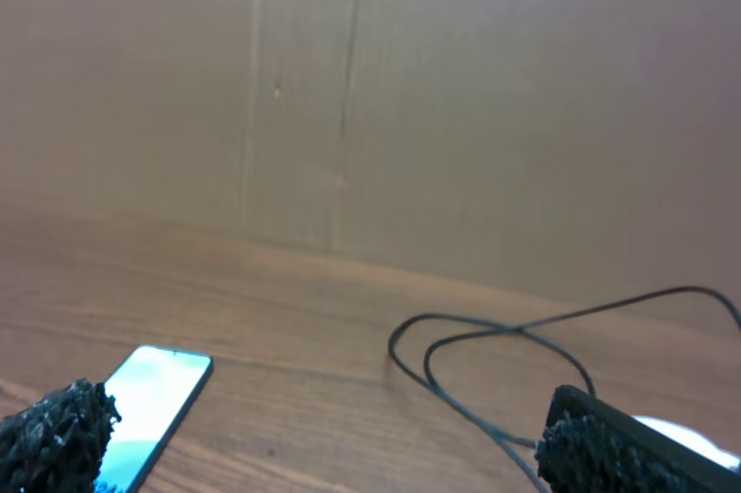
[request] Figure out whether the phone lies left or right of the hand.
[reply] left
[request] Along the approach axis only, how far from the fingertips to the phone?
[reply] roughly 21.5 cm
